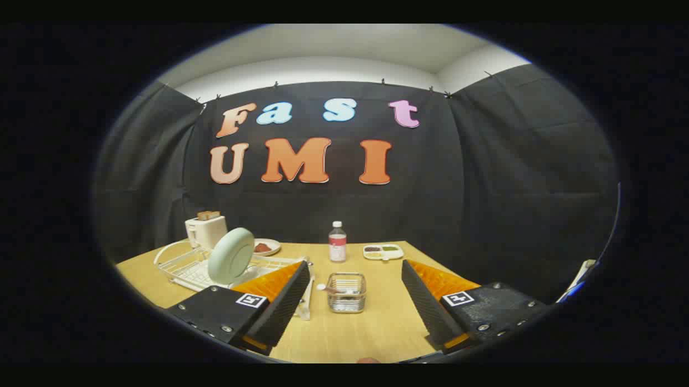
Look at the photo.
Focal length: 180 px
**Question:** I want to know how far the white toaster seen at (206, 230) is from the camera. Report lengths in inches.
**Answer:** 22.5 in

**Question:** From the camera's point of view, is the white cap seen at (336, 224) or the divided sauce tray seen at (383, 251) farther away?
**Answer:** The divided sauce tray

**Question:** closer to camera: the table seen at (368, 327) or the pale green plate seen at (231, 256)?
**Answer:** The table

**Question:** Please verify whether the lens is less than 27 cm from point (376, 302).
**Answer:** No

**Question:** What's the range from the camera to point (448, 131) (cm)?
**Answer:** 90.8 cm

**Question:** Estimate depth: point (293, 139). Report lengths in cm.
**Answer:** 88.4 cm

